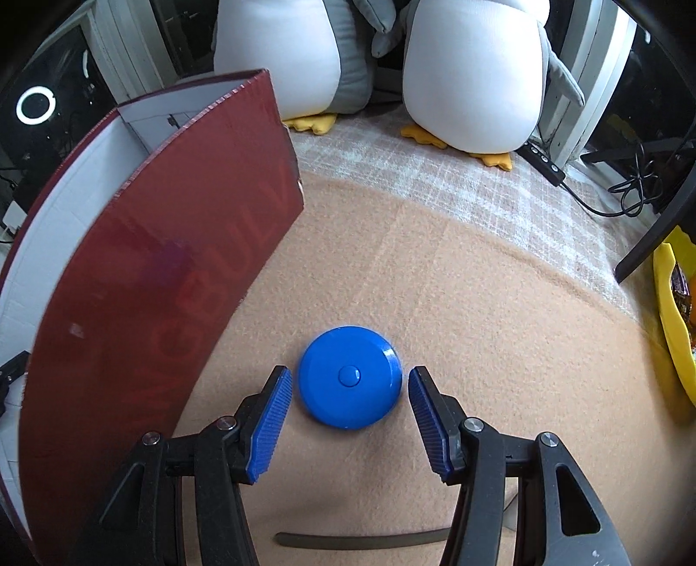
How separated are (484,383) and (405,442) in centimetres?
5.3

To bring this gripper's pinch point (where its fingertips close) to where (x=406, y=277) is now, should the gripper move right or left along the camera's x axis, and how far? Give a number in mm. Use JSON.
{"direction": "right", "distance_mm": 32}

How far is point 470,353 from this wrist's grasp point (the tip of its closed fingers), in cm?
6.6

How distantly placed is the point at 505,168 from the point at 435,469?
0.238 meters

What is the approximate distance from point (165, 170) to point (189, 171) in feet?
0.037

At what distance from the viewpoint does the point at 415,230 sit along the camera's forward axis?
0.543ft

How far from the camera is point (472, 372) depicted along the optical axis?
5.18 inches

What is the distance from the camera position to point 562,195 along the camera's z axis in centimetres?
18.3

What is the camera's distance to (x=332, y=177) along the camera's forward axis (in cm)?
18.7

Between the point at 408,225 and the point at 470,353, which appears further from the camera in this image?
the point at 408,225

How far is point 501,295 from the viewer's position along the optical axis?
0.147 metres

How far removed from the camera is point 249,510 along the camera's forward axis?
10.7cm

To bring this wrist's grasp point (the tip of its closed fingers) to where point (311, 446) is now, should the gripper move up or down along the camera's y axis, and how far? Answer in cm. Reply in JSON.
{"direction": "down", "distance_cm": 3.6}

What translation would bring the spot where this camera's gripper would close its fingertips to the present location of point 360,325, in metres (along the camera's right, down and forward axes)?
(0.005, -0.024, 0.015)

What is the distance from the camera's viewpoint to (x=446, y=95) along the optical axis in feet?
0.476

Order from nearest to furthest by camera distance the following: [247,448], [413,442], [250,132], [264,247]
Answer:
1. [247,448]
2. [250,132]
3. [413,442]
4. [264,247]

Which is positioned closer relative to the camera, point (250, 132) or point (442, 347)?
point (250, 132)

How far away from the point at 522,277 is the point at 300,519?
197mm

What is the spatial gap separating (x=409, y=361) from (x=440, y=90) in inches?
7.54

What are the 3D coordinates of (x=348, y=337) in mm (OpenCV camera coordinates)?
(0, 17, 128)

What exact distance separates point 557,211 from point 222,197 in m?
0.252

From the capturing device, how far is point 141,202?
6.5 cm

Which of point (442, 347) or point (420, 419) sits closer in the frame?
point (420, 419)

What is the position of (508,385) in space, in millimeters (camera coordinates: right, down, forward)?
(89, 47, 127)

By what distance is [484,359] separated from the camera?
5.26 inches

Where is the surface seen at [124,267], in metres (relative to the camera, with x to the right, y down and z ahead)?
(-0.077, -0.012, 0.068)

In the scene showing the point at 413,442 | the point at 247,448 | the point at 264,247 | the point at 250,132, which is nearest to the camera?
the point at 247,448
